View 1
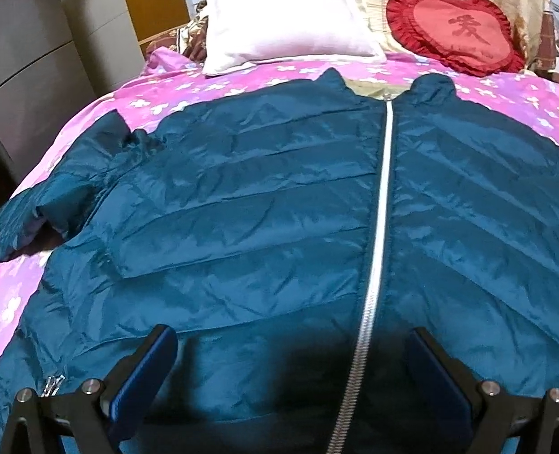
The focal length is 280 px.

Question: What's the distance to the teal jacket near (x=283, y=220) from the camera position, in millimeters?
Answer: approximately 179 mm

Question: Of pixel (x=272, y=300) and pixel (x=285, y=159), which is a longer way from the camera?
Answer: pixel (x=285, y=159)

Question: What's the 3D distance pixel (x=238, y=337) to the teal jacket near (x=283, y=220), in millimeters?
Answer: approximately 82 mm

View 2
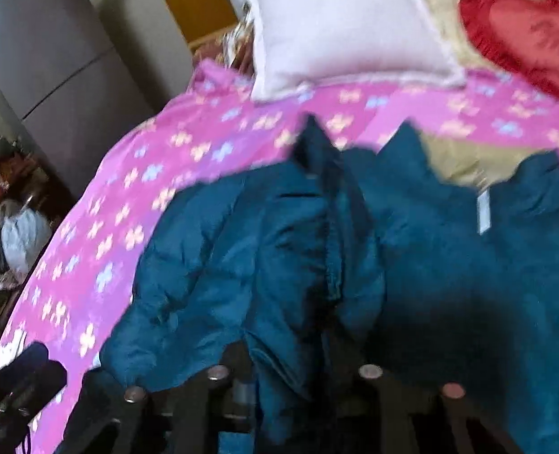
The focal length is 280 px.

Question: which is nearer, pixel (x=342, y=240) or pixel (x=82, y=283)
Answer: pixel (x=342, y=240)

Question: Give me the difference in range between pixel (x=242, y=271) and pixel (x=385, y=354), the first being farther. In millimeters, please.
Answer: approximately 52 mm

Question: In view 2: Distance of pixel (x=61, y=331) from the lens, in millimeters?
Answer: approximately 280 mm

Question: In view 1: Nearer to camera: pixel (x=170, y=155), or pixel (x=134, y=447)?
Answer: pixel (x=134, y=447)

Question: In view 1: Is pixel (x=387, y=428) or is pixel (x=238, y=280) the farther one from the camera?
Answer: pixel (x=238, y=280)

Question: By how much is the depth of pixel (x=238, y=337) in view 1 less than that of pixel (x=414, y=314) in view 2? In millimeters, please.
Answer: 21 mm

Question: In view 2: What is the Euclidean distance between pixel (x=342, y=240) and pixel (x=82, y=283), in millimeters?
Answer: approximately 385 mm

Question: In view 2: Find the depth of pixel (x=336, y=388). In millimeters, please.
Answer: approximately 68 mm

